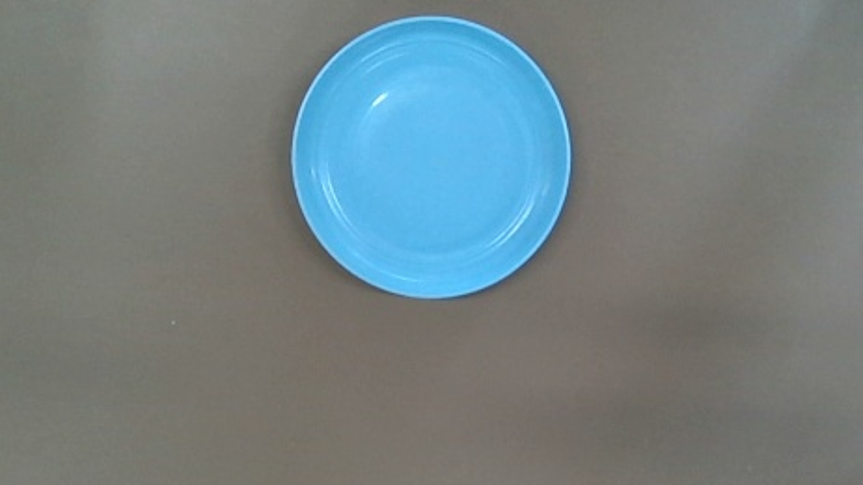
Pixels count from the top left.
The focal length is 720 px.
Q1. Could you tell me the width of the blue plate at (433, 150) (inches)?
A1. Around 7.9 inches across.

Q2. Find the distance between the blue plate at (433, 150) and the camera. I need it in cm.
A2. About 53.0 centimeters from the camera.

